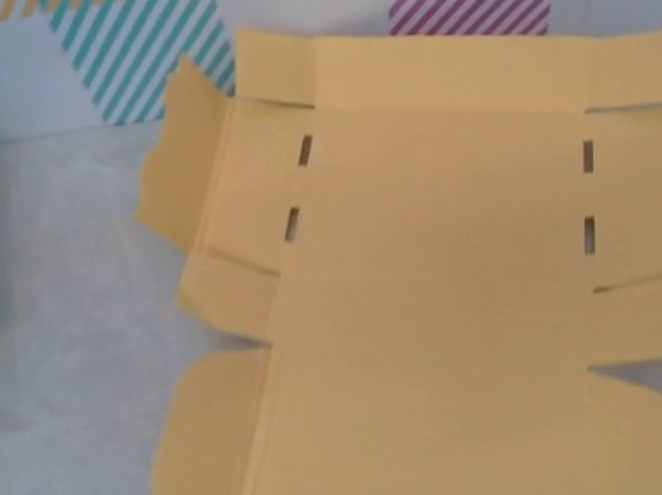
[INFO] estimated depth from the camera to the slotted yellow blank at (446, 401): 28 centimetres
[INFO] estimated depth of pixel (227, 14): 37 centimetres
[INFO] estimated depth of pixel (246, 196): 36 centimetres
